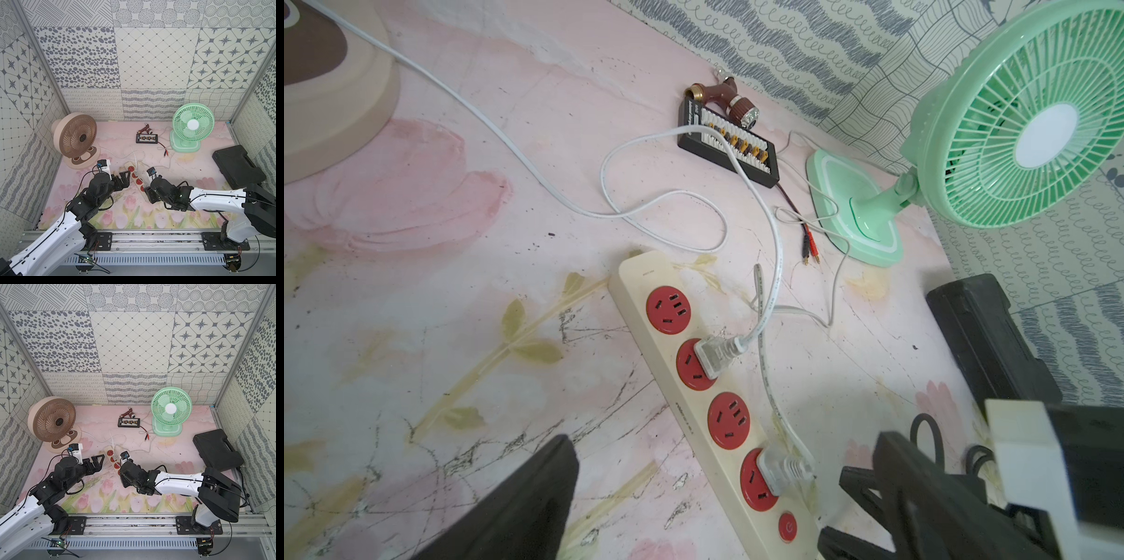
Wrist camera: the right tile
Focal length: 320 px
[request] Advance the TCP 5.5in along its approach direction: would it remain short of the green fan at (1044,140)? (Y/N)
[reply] Y
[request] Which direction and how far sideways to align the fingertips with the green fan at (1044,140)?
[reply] Maybe 0.336m right.
